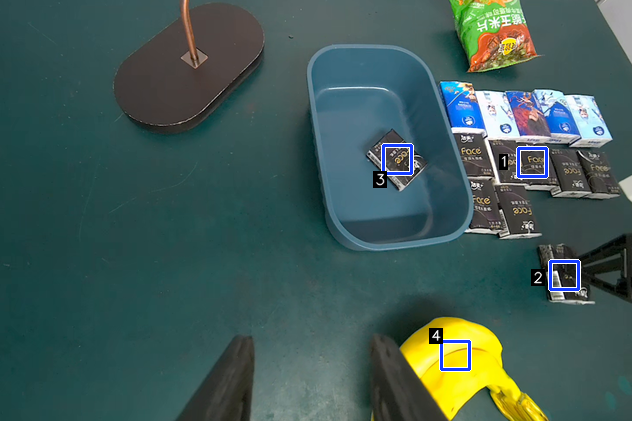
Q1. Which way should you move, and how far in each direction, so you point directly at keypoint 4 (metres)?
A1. You'd go 0.128 m to the right and 0.155 m down.

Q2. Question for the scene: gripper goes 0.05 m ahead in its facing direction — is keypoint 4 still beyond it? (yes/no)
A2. Yes

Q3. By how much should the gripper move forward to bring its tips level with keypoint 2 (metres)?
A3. About 0.203 m along the axis.

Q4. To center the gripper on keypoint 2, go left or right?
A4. I'd say right.

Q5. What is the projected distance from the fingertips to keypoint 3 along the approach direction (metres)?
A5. Something like 0.281 m.

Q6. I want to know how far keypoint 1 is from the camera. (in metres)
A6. 0.394 m.

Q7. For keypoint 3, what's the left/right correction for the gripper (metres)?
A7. 0.104 m to the right to line up with keypoint 3.

